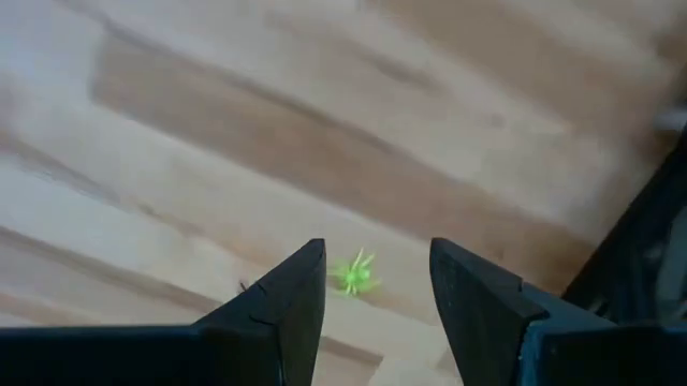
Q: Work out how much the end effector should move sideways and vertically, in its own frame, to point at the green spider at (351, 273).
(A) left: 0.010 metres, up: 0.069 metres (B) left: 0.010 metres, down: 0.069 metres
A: B
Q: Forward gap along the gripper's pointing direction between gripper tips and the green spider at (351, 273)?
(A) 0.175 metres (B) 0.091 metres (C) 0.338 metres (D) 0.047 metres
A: B
